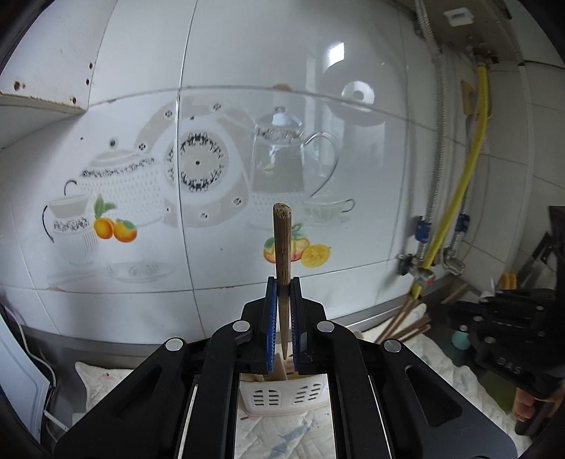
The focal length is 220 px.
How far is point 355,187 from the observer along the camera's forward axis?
0.293 m

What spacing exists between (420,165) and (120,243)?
47.7 centimetres

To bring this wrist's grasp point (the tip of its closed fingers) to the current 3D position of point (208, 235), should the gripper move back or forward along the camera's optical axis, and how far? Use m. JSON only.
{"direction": "forward", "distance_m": 0.120}

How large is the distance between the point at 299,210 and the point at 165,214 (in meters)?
0.166

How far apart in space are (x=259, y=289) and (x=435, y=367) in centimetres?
44.0

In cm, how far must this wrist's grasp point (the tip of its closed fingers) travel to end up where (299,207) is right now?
15.9

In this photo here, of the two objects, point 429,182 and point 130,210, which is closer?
point 130,210

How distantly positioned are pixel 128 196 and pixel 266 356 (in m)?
0.235

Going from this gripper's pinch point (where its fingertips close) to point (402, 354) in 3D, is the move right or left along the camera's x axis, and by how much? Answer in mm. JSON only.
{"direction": "right", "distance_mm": 42}

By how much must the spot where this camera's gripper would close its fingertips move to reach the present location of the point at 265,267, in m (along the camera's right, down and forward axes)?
(-0.025, 0.018, 0.160)

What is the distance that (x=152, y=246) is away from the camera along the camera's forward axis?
0.231 metres

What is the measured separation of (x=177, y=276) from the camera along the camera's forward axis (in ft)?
0.836

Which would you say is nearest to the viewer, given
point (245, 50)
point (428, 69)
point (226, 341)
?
point (226, 341)

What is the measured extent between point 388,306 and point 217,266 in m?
0.356

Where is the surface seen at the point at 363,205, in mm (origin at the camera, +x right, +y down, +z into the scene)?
(117, -34, 308)

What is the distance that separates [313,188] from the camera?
27.4cm

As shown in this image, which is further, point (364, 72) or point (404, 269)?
point (404, 269)

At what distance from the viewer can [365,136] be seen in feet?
0.890

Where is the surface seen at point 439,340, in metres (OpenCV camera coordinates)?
(0.405, 0.295, 0.408)

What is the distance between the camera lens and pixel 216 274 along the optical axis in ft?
0.890

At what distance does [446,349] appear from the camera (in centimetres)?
37.4

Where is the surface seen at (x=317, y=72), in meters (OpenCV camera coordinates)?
(0.041, -0.195, 0.221)

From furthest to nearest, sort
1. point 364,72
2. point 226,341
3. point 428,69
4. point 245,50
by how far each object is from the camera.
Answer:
1. point 428,69
2. point 364,72
3. point 245,50
4. point 226,341

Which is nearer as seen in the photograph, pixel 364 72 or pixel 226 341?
pixel 226 341

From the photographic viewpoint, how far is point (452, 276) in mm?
486

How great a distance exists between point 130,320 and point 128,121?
27.9 centimetres

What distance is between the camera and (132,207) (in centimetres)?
20.8
